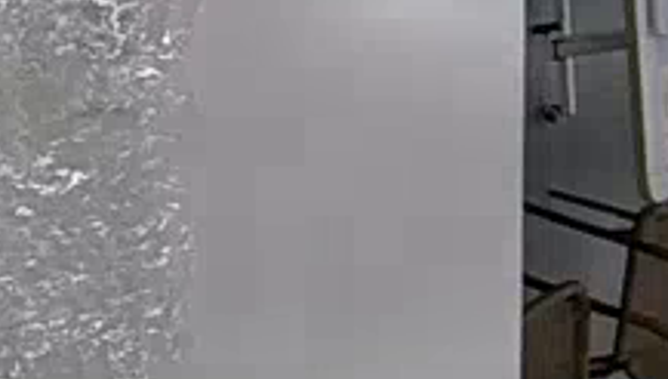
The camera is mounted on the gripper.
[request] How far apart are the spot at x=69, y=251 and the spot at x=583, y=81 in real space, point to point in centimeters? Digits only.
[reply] 232.9
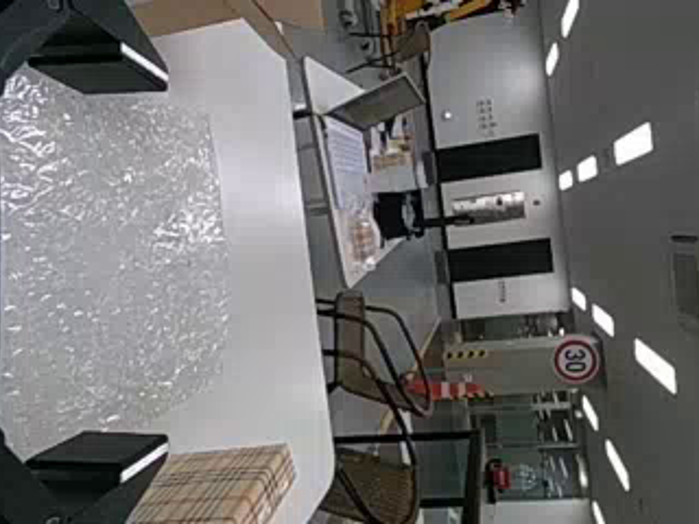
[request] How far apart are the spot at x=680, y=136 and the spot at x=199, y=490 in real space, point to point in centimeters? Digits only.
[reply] 446.0
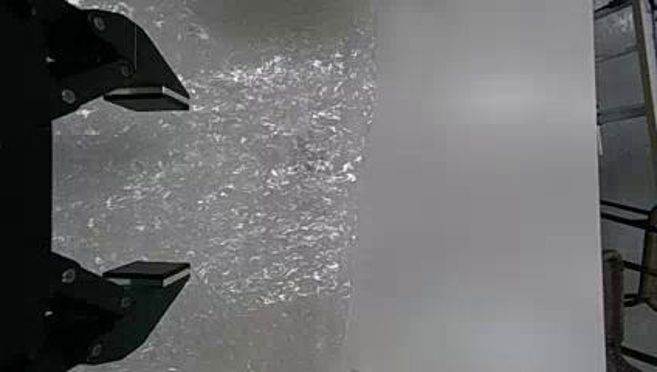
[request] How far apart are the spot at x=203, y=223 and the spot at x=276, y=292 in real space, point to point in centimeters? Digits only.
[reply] 6.4
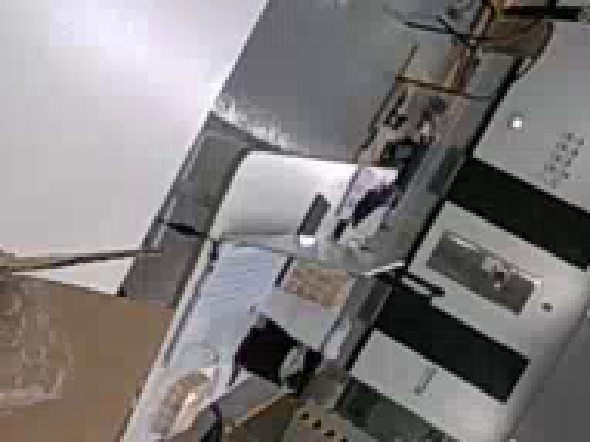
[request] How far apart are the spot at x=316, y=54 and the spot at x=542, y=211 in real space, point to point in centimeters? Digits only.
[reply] 727.6
